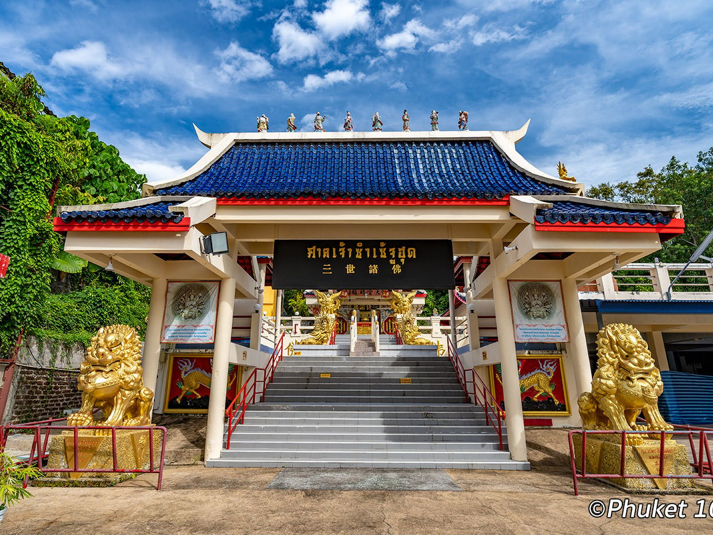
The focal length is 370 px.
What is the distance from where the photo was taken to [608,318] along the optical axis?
519 inches

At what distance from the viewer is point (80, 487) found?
5766mm

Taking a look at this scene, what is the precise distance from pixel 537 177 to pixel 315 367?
27.6ft

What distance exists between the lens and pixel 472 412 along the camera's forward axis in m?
9.36

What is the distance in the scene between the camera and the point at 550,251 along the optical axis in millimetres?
6811

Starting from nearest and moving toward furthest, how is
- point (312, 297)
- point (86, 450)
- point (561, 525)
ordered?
point (561, 525) < point (86, 450) < point (312, 297)

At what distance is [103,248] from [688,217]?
33763 millimetres

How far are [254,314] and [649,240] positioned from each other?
975 centimetres

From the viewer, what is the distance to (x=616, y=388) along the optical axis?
6182mm

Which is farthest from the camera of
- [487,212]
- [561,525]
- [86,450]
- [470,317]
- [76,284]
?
[76,284]

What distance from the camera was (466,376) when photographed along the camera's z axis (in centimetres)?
1077

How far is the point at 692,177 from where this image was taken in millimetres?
26246

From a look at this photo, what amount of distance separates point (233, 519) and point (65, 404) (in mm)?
12547

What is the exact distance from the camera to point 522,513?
15.1 feet

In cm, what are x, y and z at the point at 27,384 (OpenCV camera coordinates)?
(-1011, 360, 1135)

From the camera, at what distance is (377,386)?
35.8 ft

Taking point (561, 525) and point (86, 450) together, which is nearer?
point (561, 525)

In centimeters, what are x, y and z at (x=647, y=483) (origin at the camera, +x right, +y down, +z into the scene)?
(437, 323, 557)

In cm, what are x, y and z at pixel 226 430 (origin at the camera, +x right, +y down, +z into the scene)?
(-297, 372, 847)

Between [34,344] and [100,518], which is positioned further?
[34,344]

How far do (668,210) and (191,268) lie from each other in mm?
9629

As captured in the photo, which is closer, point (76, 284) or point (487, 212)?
point (487, 212)

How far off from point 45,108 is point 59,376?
12108 millimetres
